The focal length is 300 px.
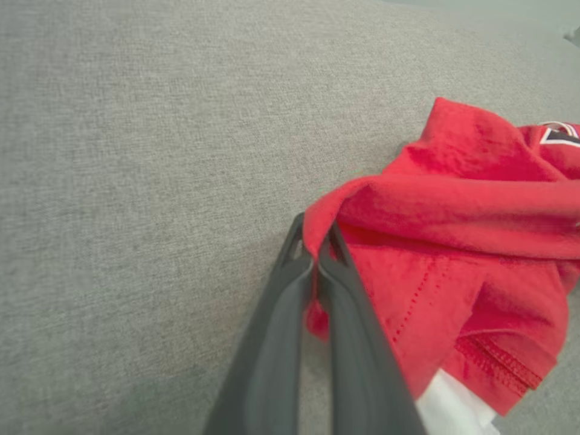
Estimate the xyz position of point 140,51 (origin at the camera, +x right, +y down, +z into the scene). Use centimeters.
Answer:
(-8.8, -9.9, 17.3)

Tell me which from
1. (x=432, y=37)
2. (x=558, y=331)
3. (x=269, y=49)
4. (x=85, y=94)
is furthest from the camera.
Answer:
(x=432, y=37)

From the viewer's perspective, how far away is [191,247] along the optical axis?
0.432ft

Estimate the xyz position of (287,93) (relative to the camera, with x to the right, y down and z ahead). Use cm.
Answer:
(-0.2, -8.0, 18.7)

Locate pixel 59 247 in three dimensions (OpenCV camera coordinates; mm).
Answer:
(-91, 12, 119)

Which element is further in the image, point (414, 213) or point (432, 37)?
point (432, 37)

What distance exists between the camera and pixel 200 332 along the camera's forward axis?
12.0 cm

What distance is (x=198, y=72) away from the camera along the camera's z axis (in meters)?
0.18

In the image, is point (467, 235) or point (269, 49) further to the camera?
point (269, 49)

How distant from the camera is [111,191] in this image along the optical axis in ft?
0.44

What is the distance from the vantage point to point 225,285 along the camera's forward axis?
5.07 inches

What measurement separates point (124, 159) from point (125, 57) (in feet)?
0.24

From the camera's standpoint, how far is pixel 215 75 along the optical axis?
0.18 meters

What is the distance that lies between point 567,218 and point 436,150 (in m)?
0.06

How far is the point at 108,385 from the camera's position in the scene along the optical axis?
0.11 metres

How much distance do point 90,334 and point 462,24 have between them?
17.41 inches

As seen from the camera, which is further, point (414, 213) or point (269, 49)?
point (269, 49)

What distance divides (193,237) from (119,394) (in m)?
0.06

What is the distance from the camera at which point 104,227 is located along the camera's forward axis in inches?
4.97

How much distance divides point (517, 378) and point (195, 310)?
144 millimetres

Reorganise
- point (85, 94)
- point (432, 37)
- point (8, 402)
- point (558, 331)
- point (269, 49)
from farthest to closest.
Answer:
point (432, 37)
point (269, 49)
point (85, 94)
point (558, 331)
point (8, 402)

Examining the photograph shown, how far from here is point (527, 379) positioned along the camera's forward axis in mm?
125
